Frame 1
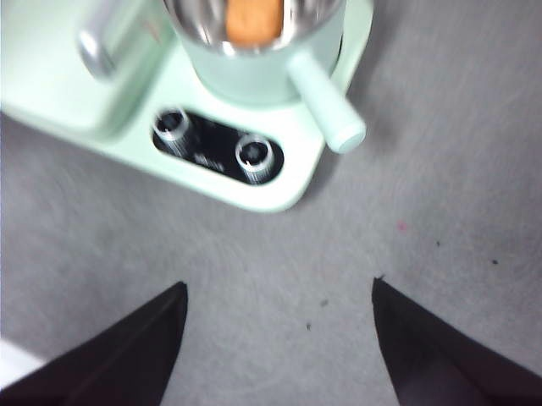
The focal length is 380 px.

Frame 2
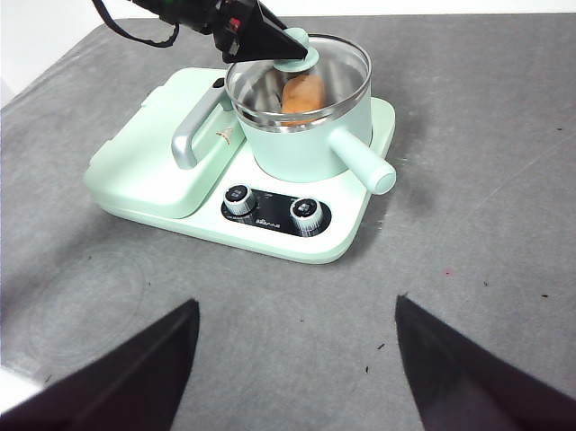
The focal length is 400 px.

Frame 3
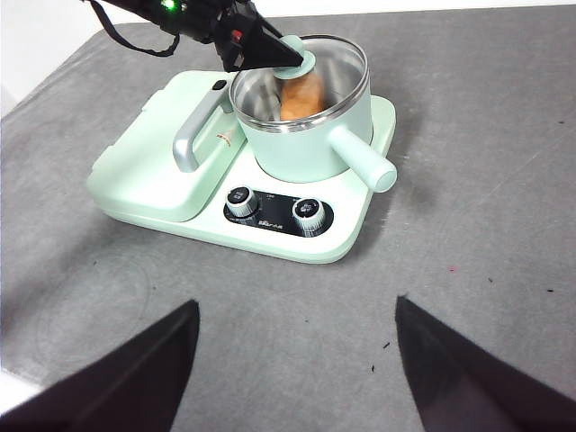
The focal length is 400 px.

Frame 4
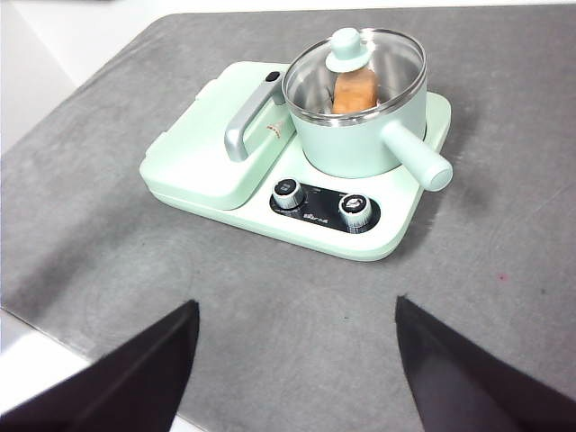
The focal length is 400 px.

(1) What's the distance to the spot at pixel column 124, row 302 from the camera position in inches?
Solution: 20.4
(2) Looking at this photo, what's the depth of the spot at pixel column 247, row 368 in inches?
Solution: 16.6
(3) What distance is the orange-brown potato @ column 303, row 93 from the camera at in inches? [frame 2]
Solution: 17.4
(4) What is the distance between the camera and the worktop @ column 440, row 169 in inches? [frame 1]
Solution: 15.6
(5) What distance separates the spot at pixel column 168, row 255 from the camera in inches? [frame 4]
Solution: 21.6
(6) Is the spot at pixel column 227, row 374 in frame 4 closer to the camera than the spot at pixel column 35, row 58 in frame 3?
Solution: Yes
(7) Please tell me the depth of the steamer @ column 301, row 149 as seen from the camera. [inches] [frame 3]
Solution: 17.1
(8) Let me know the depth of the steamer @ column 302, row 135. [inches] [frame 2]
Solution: 16.5
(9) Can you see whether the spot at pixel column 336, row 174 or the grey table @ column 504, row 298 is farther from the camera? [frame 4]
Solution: spot at pixel column 336, row 174
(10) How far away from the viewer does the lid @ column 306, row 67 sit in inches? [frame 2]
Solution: 16.9
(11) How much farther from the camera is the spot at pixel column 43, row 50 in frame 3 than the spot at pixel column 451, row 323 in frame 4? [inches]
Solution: 31.9
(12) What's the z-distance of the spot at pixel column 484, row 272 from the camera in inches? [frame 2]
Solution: 16.6
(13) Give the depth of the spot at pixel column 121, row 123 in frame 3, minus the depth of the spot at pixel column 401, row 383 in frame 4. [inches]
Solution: 14.6
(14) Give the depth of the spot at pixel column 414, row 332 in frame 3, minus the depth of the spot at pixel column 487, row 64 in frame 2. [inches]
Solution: -20.6
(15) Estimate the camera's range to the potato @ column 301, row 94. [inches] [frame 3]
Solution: 17.4
